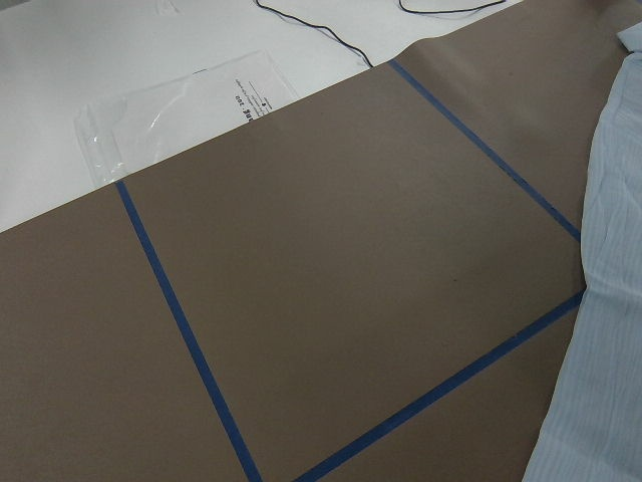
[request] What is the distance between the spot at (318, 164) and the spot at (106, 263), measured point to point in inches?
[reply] 10.4 inches
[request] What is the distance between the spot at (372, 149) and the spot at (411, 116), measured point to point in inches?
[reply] 3.0 inches
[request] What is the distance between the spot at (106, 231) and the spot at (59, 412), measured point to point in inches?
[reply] 7.7 inches
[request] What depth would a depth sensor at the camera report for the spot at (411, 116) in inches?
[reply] 23.7 inches
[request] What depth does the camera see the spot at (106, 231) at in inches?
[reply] 20.8 inches
